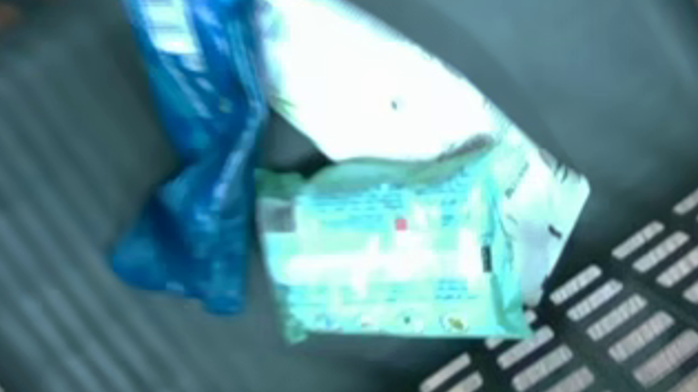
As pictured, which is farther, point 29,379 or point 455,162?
point 29,379

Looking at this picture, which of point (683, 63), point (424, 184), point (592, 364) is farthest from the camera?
point (683, 63)

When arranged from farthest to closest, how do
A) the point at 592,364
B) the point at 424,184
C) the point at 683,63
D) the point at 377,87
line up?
the point at 683,63
the point at 377,87
the point at 424,184
the point at 592,364

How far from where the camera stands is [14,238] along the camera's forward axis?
0.34 m

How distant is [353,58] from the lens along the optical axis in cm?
30.3

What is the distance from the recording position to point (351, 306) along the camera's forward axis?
0.30 metres

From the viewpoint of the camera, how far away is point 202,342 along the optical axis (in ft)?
1.15

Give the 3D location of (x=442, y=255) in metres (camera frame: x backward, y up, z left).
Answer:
(-0.281, -0.023, -0.037)

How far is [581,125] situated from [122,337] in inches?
9.30

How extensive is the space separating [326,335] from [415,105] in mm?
118

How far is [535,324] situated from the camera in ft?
1.01

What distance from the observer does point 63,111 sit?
0.34 meters

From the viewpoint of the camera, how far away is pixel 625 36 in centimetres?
33.6

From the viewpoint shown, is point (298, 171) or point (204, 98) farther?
point (298, 171)

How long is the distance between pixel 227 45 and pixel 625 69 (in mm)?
190

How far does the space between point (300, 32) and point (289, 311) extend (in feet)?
0.39

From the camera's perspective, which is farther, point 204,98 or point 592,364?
point 204,98

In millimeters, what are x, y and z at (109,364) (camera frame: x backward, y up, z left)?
(-349, -77, 107)

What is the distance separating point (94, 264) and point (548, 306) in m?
0.21

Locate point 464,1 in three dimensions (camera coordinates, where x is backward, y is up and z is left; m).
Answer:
(-0.337, 0.093, -0.055)

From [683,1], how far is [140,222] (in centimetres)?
26.8

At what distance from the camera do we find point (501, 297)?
28.0 centimetres

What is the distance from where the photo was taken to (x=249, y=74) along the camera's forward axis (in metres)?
0.28
